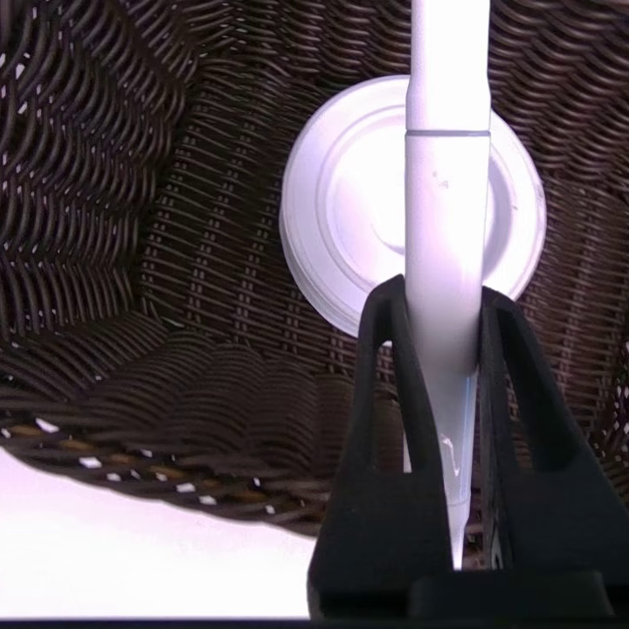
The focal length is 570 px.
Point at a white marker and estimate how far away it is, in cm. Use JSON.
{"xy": [445, 218], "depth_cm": 10.3}
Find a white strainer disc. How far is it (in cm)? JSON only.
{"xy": [343, 209], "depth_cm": 22.6}
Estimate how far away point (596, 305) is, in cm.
27.9
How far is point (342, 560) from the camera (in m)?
0.067
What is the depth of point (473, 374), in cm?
11.5
